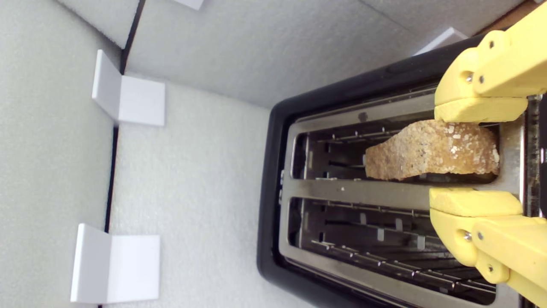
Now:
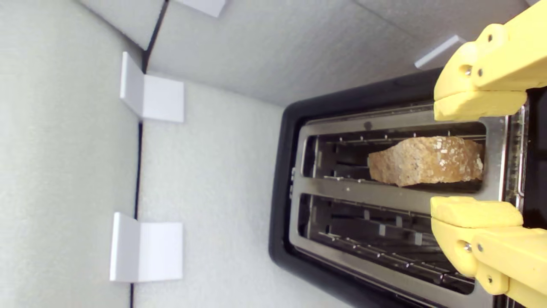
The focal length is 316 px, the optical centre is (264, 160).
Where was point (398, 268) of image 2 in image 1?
[401, 276]
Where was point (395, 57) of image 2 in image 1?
[388, 54]
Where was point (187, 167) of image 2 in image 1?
[166, 173]
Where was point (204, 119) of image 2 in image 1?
[185, 122]
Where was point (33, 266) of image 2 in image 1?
out of view
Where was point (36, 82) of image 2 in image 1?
out of view
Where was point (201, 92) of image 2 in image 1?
[182, 93]
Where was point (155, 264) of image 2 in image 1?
[127, 281]
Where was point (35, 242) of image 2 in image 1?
out of view
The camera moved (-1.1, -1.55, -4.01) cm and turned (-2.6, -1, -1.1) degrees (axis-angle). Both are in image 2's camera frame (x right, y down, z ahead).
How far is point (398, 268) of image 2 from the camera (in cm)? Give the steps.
In image 1: (401, 276)
Lens distortion: small
With the camera's turn undone = (401, 276) rotated by (2.6, 1, 1.1) degrees = (403, 263)
Parallax in x = 403 − 398 = 5 px, too small to triangulate
Depth by eye ≈ 28.9 cm
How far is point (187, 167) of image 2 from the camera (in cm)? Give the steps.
In image 1: (166, 173)
Lens distortion: small
With the camera's turn undone = (166, 173) rotated by (2.6, 1, 1.1) degrees = (172, 157)
Parallax in x = 172 − 187 = -15 px
Pixels from centre = 172 − 264 = -92 px
Depth = (focal length × move right − pixels from centre × move ahead) ÷ parallax = (316 × (-1.1) − (-92) × (-4.01)) ÷ (-15) = (-347.6 − 368.92) ÷ (-15) = -716.52 ÷ (-15) = 47.8 cm
